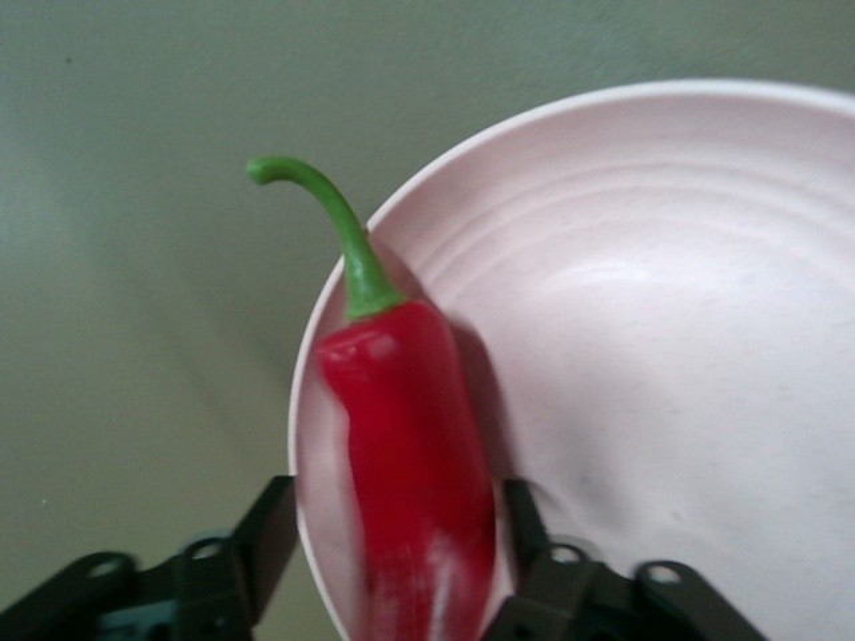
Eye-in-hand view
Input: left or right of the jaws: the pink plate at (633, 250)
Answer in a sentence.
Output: It's right for the pink plate at (633, 250).
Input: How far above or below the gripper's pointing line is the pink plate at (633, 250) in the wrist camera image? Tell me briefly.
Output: Roughly 8.4 centimetres up.
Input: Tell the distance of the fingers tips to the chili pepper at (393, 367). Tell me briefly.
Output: Roughly 6.3 centimetres.
